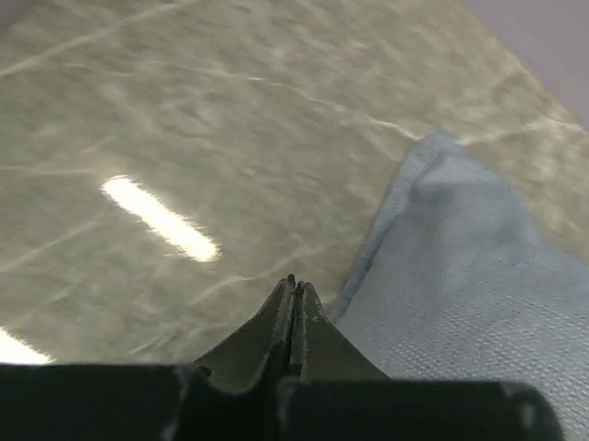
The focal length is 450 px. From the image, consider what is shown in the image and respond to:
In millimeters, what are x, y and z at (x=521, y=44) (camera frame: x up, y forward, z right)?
(183, 459, 235)

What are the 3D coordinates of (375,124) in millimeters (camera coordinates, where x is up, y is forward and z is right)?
(88, 418, 75)

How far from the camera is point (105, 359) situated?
0.34 meters

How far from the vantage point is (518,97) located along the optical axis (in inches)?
18.39

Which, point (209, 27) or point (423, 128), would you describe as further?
point (423, 128)

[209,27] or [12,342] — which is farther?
[209,27]

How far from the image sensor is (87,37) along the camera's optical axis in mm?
359

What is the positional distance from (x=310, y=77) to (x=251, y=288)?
19.2 centimetres

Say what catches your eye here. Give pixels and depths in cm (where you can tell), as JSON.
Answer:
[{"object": "pillowcase", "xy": [491, 303]}, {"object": "counter", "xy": [180, 107], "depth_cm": 37.2}]

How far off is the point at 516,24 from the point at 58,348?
50.2 cm

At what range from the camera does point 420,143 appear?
428mm

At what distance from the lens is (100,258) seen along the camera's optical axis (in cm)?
34.3

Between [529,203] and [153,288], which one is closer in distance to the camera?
[153,288]

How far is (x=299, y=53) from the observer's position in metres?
0.41

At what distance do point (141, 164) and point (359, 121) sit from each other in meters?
0.19

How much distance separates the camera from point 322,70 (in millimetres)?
409

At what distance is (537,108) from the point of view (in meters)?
0.47

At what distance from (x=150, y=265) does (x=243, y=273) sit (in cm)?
7.3
